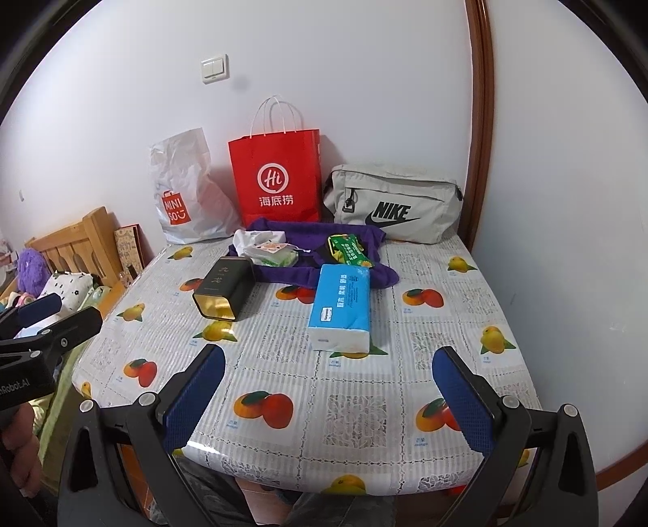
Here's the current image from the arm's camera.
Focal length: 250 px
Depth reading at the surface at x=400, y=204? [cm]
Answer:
Close to 59.4cm.
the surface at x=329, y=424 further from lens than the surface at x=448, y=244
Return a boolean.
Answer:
False
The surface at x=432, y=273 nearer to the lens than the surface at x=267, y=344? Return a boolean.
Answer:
False
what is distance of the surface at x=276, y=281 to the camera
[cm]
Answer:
About 51.2cm from the camera.
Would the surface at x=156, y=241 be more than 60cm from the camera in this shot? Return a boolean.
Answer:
True
